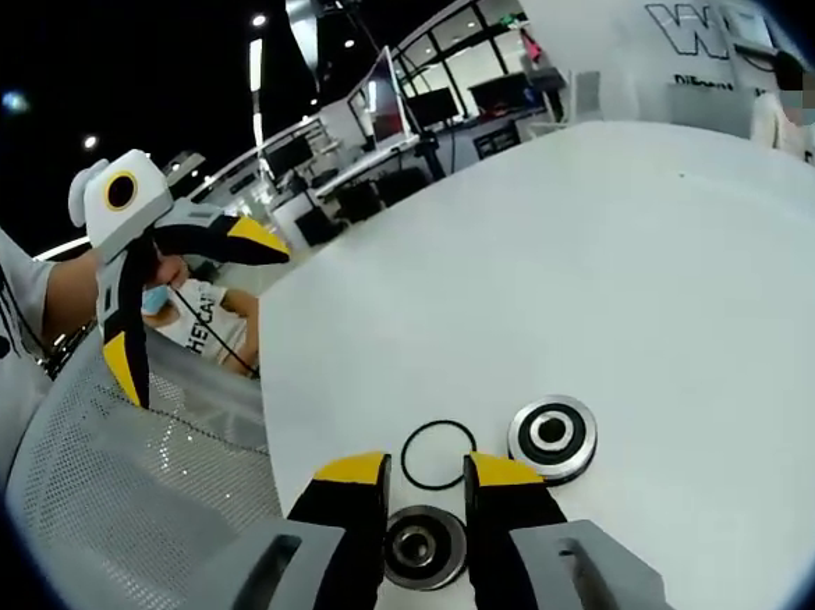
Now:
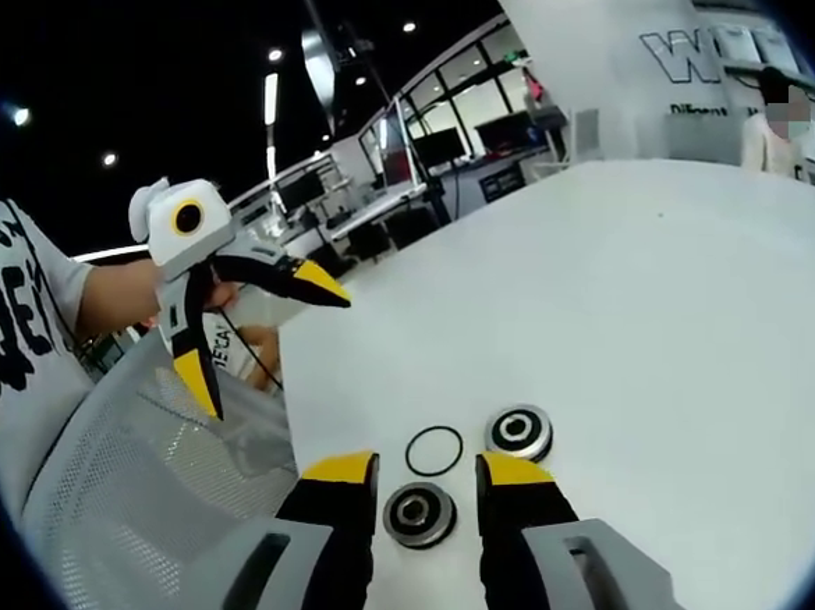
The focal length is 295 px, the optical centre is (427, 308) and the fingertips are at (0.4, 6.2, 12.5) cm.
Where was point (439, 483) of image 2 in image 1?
[447, 504]
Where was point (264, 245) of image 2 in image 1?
[200, 209]
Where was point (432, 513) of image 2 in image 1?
[441, 551]
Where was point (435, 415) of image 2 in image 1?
[440, 409]
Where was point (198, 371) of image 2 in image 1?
[123, 356]
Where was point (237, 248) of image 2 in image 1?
[175, 216]
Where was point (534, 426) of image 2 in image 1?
[576, 430]
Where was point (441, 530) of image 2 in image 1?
[453, 572]
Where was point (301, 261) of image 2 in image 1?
[240, 217]
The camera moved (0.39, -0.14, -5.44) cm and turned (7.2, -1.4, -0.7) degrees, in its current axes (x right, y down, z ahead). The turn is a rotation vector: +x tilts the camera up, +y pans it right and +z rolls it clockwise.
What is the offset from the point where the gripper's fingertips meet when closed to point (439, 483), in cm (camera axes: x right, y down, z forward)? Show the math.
In image 1: (447, 504)
Lens distortion: noticeable, but triangulation still works here
Corrected for the turn = (447, 504) rotated by (-7.2, 1.4, 0.7) degrees = (454, 563)
Shift in y = 563 - 483 = 80 px
Pixels from centre = 563 - 308 = 255 px
Depth = (focal length * move down - pixels from centre * move ahead) / shift = (295 * (-0.14) - 255 * (-5.44)) / 80 = (-41.3 - (-1387.2)) / 80 = 1345.9 / 80 = 16.8 cm
Right of the camera ~ 0.8 cm
Down from the camera ~ 11.4 cm
Offset = (right, down, depth) - fingertips = (0.8, 11.4, 16.8) - (0.4, 6.2, 12.5) = (0.4, 5.2, 4.3) cm
Between the fingers? no
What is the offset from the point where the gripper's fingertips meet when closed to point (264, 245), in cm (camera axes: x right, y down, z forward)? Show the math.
In image 1: (200, 209)
Lens distortion: too large to triangulate
Depth by eye ~ 21.5 cm
Right of the camera ~ -13.6 cm
Down from the camera ~ -5.2 cm
Offset = (right, down, depth) - fingertips = (-13.6, -5.2, 21.5) - (0.4, 6.2, 12.5) = (-14.0, -11.4, 9.0) cm
Between the fingers? no
